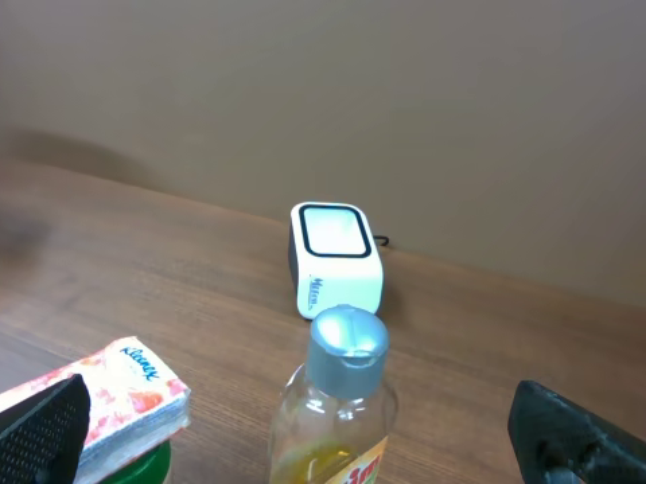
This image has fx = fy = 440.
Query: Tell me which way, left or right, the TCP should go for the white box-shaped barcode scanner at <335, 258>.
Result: Going by the photo, right.
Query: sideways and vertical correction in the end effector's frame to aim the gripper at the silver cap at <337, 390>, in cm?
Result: The in-plane displacement from the gripper axis to the silver cap at <337, 390> amounts to 1.4 centimetres to the right and 5.2 centimetres down.
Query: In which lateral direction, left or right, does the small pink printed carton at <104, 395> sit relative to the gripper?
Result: Left, as far as I can tell.
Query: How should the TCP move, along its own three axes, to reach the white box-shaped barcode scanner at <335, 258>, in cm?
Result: Shift 3.5 centimetres to the right, 13.2 centimetres down and 33.0 centimetres forward.
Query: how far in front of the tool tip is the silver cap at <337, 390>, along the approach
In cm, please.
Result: 5.8 centimetres in the pointing direction.
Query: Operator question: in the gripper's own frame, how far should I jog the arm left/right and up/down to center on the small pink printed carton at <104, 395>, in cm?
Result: To line the gripper up with the small pink printed carton at <104, 395> in its own frame, it should move 8.8 centimetres to the left and 7.2 centimetres down.
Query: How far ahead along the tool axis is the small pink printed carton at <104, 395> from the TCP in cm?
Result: 7.5 centimetres along the approach axis.
